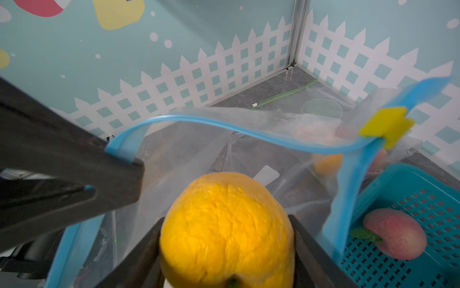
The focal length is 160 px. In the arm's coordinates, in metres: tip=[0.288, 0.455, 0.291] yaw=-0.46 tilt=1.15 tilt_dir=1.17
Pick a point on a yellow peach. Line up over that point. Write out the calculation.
Yellow peach: at (227, 224)
Where the gripper would land: (227, 231)
Offset right in the picture: about 0.002 m
Offset up in the picture: about -0.001 m
Picture right, in the arm's axes = (cos(yaw), sin(yaw)) = (cos(-0.46), sin(-0.46)) = (0.896, -0.444)
Picture up, in the arm's axes = (-sin(yaw), cos(yaw)) = (0.444, 0.896)
Move = offset right * picture right + offset up * picture up = 0.002 * (0.896, -0.444) + (-0.001) * (0.444, 0.896) = (0.001, -0.002) m
Goal = tip + move = (0.288, 0.455) + (0.001, -0.002) = (0.289, 0.453) m
Distance to move = sqrt(0.001^2 + (-0.002)^2) = 0.002 m
Lined up already (within 0.02 m)? 0.002 < 0.02, so yes
